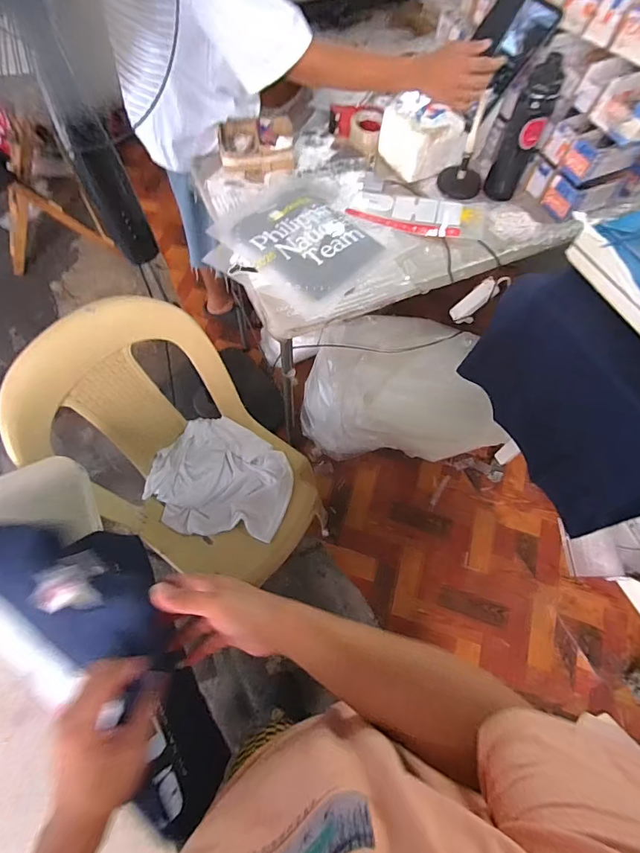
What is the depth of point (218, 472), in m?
1.056
